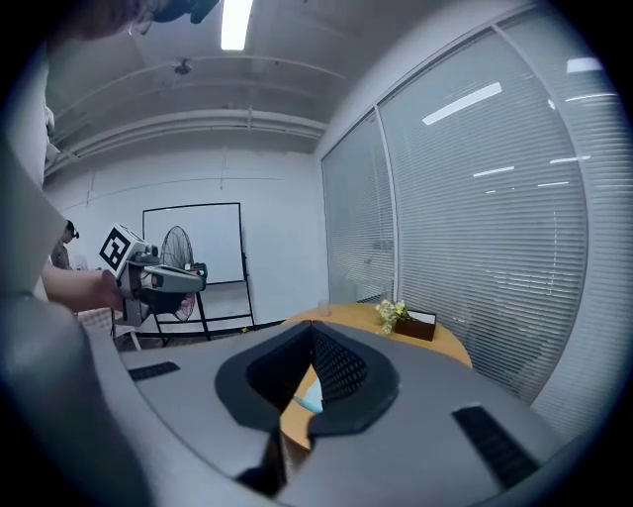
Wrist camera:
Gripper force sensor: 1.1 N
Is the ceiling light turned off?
No, the ceiling light is on.
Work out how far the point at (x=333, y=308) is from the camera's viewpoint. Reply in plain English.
From the look of it, the point at (x=333, y=308) is 1.10 m from the camera.
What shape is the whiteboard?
The whiteboard is rectangular.
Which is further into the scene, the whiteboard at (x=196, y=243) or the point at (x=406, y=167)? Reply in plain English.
Comparing the point at (x=406, y=167) and the whiteboard at (x=196, y=243), the more distant object is the whiteboard at (x=196, y=243).
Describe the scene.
A gripper is held over a wooden table with flowers and a dark box on it, in a room with white walls. A whiteboard on a stand and a fan are in the background, along with another hand-held device bearing a black-and-white marker. Glass panels with blinds line the right side.
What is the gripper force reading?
The gripper force reading is 1.1 N.
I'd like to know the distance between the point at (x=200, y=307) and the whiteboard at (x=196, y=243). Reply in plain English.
From the point at (x=200, y=307) to the whiteboard at (x=196, y=243) it is 0.80 m.
